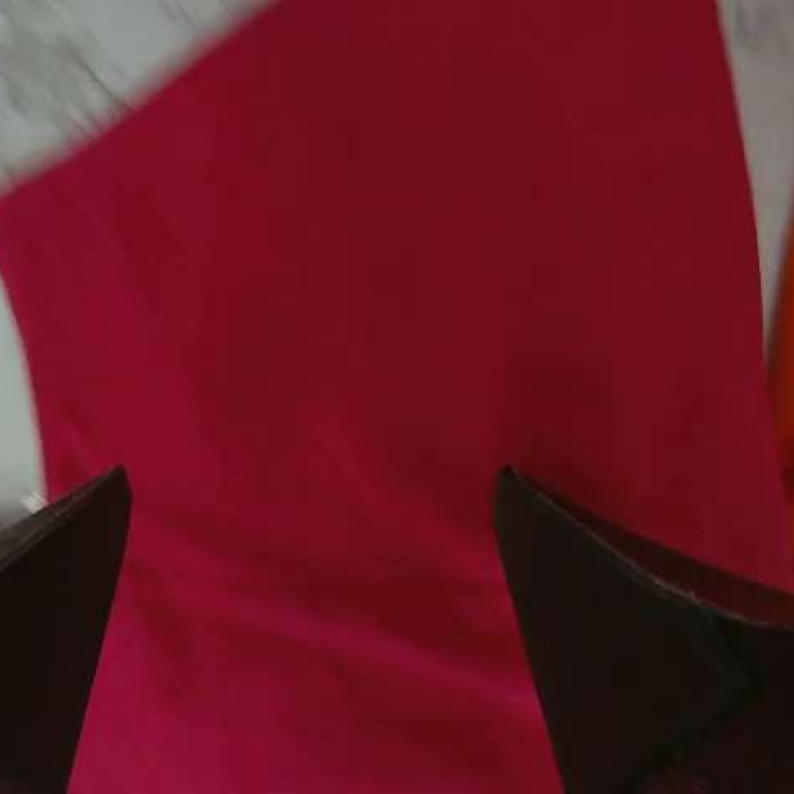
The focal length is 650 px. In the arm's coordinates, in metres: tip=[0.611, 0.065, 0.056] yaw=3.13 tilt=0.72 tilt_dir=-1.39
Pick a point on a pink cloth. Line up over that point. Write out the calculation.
Pink cloth: pixel (411, 247)
Where the gripper would land: (329, 454)
Gap right in the picture ≈ 0.021 m
Gap up in the picture ≈ 0.056 m
Picture right, in the arm's axes = (cos(yaw), sin(yaw)) = (cos(3.13), sin(3.13)) = (-1.000, 0.012)
Picture up, in the arm's axes = (-sin(yaw), cos(yaw)) = (-0.012, -1.000)
Move = gap right · picture right + gap up · picture up = 0.021 · (-1.000, 0.012) + 0.056 · (-0.012, -1.000) = (-0.022, -0.056) m
Goal = tip + move = (0.611, 0.065) + (-0.022, -0.056) = (0.589, 0.009) m
Distance to move = √((-0.022)² + (-0.056)²) = 0.060 m
Lined up already (within 0.02 m)? 0.060 ≥ 0.02, so no
